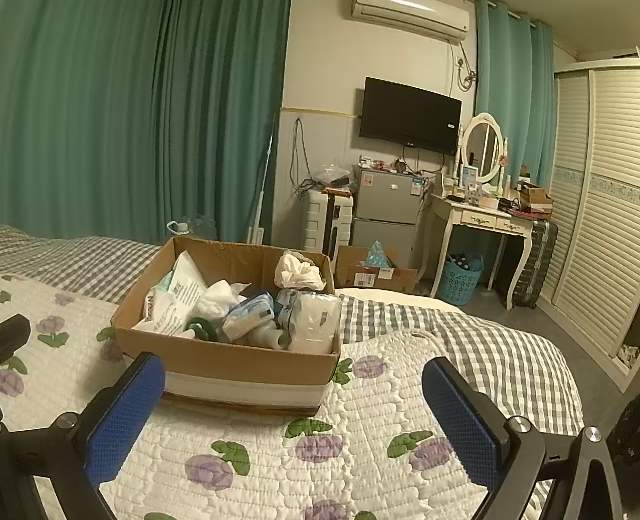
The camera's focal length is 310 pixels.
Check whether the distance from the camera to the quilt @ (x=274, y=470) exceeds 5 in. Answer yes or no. Yes
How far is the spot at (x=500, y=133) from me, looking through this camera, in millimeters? Around 1858 mm
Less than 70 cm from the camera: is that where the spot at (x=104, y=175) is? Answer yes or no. No
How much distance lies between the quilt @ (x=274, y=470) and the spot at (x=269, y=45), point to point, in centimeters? Around 227.0 cm
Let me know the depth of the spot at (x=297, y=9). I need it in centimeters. Around 163.2 cm
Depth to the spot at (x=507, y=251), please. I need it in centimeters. Around 207.4 cm
